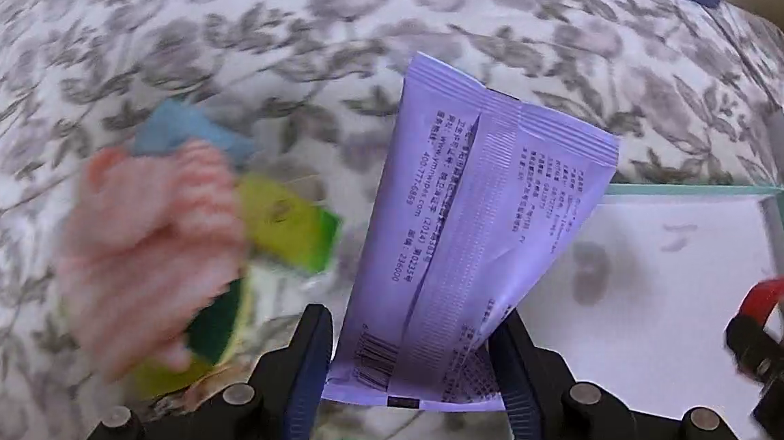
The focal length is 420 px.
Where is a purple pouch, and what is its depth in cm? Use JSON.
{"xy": [490, 181], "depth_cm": 9.5}
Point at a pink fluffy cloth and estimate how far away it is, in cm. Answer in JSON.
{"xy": [152, 239], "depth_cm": 18.2}
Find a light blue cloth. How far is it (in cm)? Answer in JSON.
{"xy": [175, 122], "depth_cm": 23.9}
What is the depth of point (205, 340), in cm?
19.6
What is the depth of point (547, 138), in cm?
9.1
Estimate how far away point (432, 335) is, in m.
0.098
